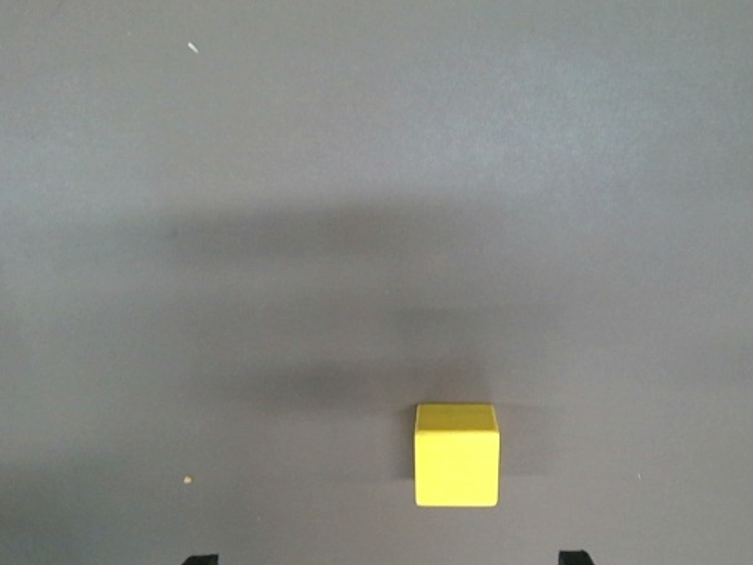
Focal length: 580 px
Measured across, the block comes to 2.0 inches.
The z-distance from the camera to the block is 13.4 inches.
